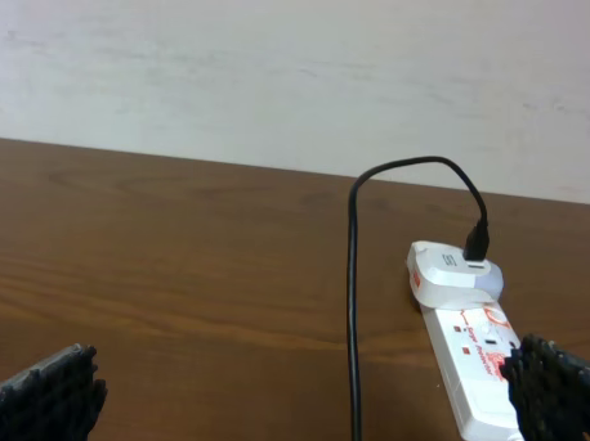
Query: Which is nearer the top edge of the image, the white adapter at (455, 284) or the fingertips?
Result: The white adapter at (455, 284) is closer to the top edge than the fingertips.
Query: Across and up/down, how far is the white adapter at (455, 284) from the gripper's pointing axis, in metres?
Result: It's 0.128 metres right and 0.107 metres down in the gripper's frame.
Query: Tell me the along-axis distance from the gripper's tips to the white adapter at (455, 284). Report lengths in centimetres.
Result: The white adapter at (455, 284) is 21.4 centimetres ahead.
